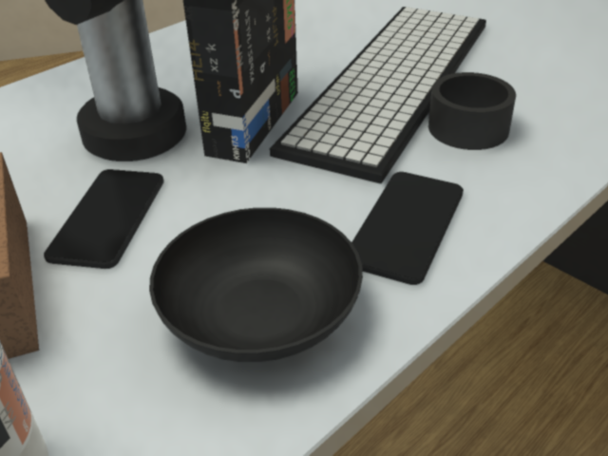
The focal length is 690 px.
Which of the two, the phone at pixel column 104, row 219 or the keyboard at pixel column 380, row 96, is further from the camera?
The keyboard, by depth.
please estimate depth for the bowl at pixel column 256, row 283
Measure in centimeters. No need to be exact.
Roughly 60 centimeters from the viewpoint.
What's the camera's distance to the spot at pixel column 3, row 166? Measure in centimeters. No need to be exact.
About 62 centimeters.
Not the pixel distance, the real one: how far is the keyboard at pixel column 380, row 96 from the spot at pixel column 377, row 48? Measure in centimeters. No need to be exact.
Approximately 13 centimeters.
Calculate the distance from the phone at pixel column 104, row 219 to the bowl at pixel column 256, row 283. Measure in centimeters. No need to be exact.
17 centimeters
